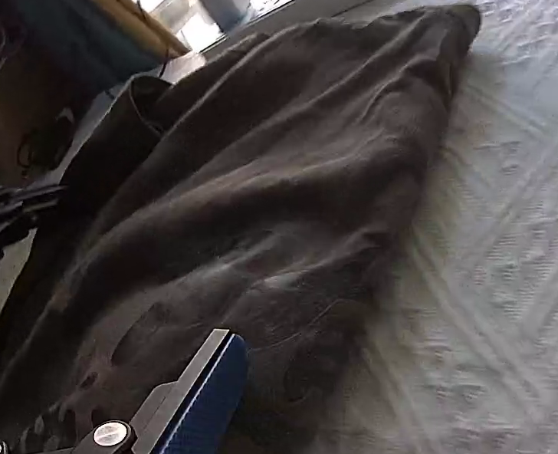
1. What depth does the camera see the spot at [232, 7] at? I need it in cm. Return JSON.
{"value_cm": 36.6}
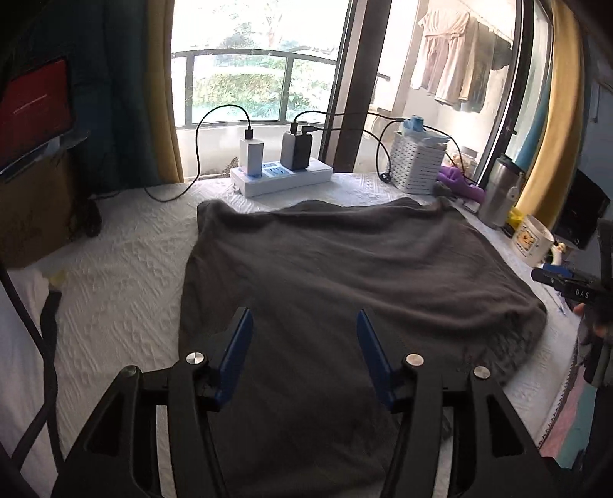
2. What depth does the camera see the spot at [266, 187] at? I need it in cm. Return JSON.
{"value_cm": 37.6}
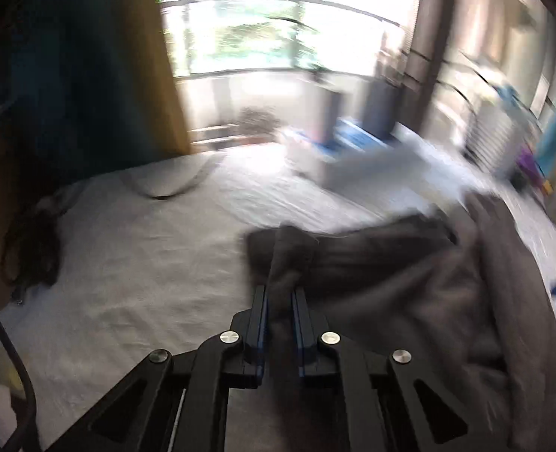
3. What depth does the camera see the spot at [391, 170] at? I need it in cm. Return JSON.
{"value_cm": 24.5}
